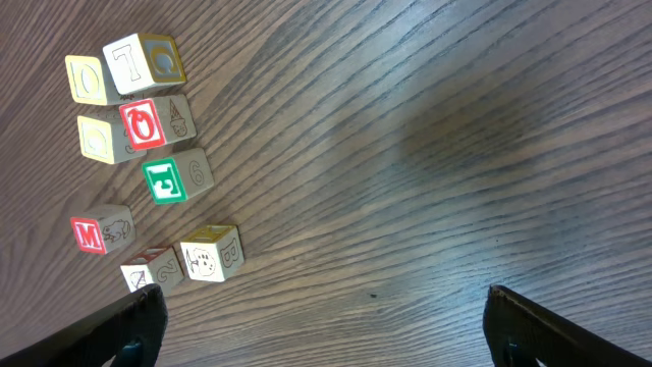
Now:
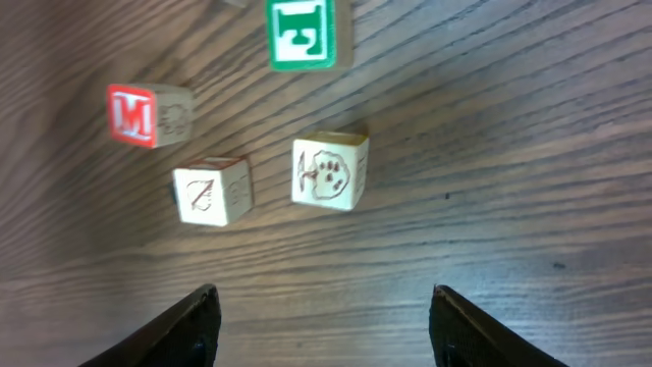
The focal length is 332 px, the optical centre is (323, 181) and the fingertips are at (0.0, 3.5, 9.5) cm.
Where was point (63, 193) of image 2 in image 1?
[66, 280]
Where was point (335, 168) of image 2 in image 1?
[206, 257]
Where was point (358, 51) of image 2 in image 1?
[215, 174]
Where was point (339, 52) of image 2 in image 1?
[188, 190]
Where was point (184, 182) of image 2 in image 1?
[128, 274]
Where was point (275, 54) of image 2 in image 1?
[155, 195]
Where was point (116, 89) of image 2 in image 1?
[75, 220]
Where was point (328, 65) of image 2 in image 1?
[183, 199]
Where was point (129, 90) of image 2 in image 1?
[82, 220]
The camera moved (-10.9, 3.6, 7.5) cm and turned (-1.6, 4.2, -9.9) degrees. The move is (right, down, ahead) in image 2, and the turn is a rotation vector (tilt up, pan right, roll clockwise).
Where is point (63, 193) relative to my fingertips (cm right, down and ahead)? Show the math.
Same point in image 1: (66, 280)
Lens distortion: small
Corrected for the turn = (66, 280) rotated by (1.6, -4.2, 9.9) degrees = (13, 226)
Parallax in x = 13 − 63 = -50 px
Pixels from centre = 13 − 323 = -310 px
Depth = (focal length × move right − pixels from centre × move ahead) / parallax = (332 × (-10.9) − (-310) × 7.5) / (-50) = (-3618.8 − (-2325)) / (-50) = -1293.8 / (-50) = 25.9 cm
Right of the camera ≈ -20.5 cm
Down from the camera ≈ 0.9 cm
From the fingertips = (right, down, depth) − fingertips = (-20.5, 0.9, 25.9) − (0.0, 3.5, 9.5) = (-20.5, -2.6, 16.4) cm
Between the fingers? no
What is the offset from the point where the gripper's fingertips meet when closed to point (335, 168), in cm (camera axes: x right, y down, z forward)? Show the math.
Same point in image 1: (206, 257)
Lens distortion: small
Corrected for the turn = (206, 257) rotated by (1.6, -4.2, 9.9) degrees = (168, 226)
Parallax in x = 168 − 335 = -167 px
Pixels from centre = 168 − 323 = -155 px
Depth = (focal length × move right − pixels from centre × move ahead) / parallax = (332 × (-10.9) − (-155) × 7.5) / (-167) = (-3618.8 − (-1162.5)) / (-167) = -2456.3 / (-167) = 14.7 cm
Right of the camera = (x − centre x) × depth / focal length = (335 − 323) × 14.7 / 332 = 0.5 cm
Down from the camera = (y − centre y) × depth / focal length = (168 − 181) × 14.7 / 332 = -0.6 cm
From the fingertips = (right, down, depth) − fingertips = (0.5, -0.6, 14.7) − (0.0, 3.5, 9.5) = (0.5, -4.1, 5.2) cm
Between the fingers? no
